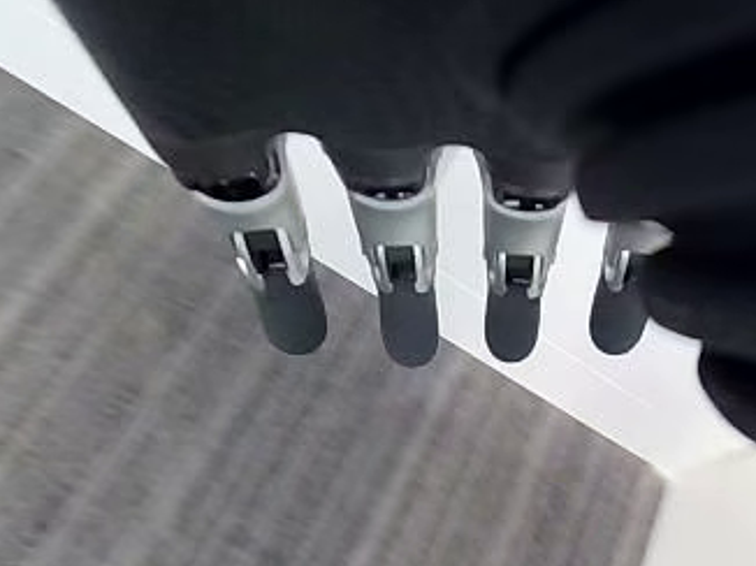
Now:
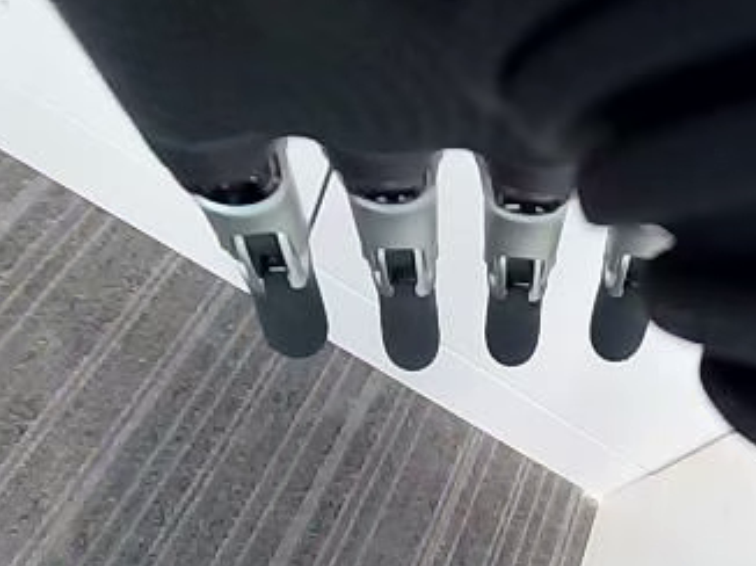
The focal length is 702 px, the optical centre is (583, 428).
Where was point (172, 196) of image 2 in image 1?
hidden
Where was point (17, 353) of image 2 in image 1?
[116, 336]
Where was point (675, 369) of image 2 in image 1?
out of view
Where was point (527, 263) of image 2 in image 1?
on the gripper
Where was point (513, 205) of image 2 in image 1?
on the gripper
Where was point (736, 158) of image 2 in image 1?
on the gripper
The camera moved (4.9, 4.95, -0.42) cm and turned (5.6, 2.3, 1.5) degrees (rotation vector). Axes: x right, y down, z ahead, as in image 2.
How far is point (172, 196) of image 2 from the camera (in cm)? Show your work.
Match in image 1: hidden, so can't triangulate
Estimated depth: about 56.9 cm
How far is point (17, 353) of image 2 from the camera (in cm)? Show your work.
Match in image 1: (116, 336)
Lens distortion: small
Without the rotation = (116, 336) rotated by (-5.6, -2.3, -1.5) degrees = (76, 416)
Parallax in y = 416 - 353 = 63 px
Pixels from centre = 416 - 428 = -12 px
Depth = (focal length * move down - pixels from centre * move ahead) / parallax = (702 * 4.95 - (-12) * (-0.42)) / 63 = (3474.9 - 5.04) / 63 = 3469.86 / 63 = 55.1 cm
